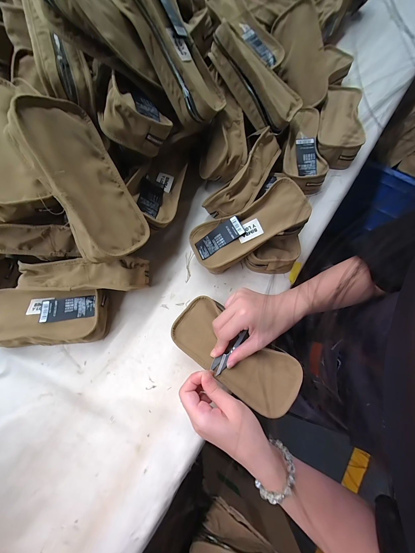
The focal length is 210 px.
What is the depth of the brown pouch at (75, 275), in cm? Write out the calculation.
Edge pixels: (20, 273), (148, 273)
Real span ≈ 21.3 cm
Span in pixels = 148 - 20 = 128 px
Depth = focal length × real span / span in pixels = 210 × 21.3 / 128 = 34.9 cm
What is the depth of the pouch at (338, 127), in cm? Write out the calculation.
Edge pixels: (345, 86), (338, 169)
Real span ≈ 18.2 cm
Span in pixels = √((345 - 338)² + (169 - 86)²) = 83 px
Depth = focal length × real span / span in pixels = 210 × 18.2 / 83 = 46.0 cm
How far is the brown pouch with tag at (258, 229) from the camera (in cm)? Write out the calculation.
Edge pixels: (196, 258), (305, 195)
Real span ≈ 20.4 cm
Span in pixels = √((305 - 196)² + (258 - 195)²) = 126 px
Depth = focal length × real span / span in pixels = 210 × 20.4 / 126 = 34.0 cm
